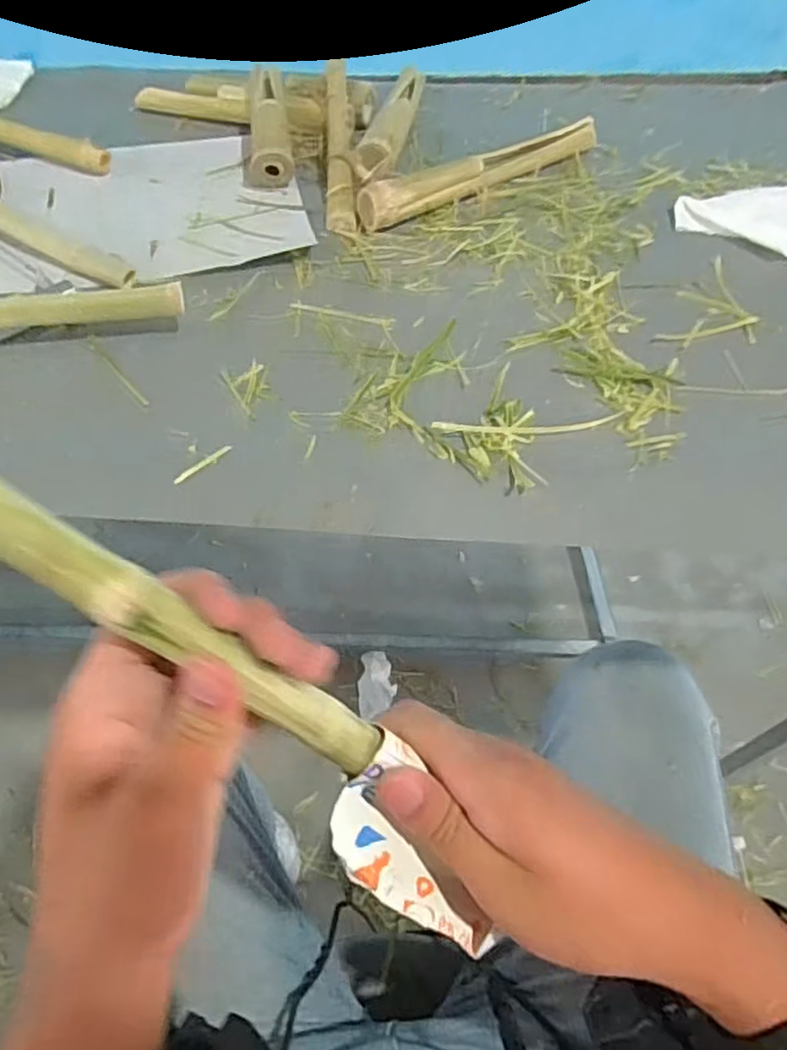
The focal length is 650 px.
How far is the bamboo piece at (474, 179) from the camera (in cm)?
57.1
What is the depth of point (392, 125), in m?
0.61
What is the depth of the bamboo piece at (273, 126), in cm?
59.6
